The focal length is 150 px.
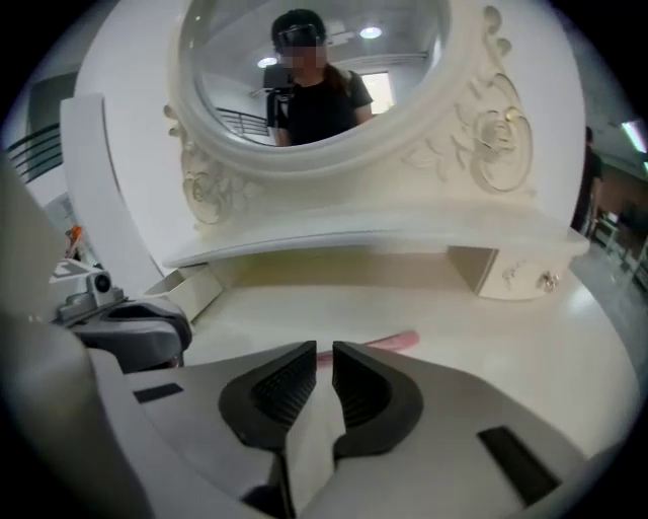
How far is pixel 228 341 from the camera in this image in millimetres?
169

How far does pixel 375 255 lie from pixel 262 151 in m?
0.242

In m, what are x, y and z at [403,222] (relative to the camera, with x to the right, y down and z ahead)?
(0.072, -0.039, 0.130)

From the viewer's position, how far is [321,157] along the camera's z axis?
18.1 cm

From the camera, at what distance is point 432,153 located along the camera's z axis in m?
0.152

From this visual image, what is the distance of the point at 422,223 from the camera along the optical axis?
121mm

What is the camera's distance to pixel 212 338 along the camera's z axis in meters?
0.175

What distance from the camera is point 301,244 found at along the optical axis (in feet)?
0.494

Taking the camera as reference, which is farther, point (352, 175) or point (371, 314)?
point (352, 175)

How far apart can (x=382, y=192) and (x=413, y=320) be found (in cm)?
17.6

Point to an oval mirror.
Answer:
(315,82)

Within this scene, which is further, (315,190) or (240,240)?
(315,190)

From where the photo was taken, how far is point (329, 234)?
0.463ft

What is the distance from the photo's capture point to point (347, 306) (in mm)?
181

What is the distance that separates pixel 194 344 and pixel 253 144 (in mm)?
313

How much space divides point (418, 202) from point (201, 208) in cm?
42.4

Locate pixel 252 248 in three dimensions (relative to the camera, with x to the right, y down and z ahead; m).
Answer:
(-0.084, -0.018, 0.167)

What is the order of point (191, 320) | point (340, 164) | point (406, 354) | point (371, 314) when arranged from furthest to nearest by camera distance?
1. point (191, 320)
2. point (340, 164)
3. point (371, 314)
4. point (406, 354)
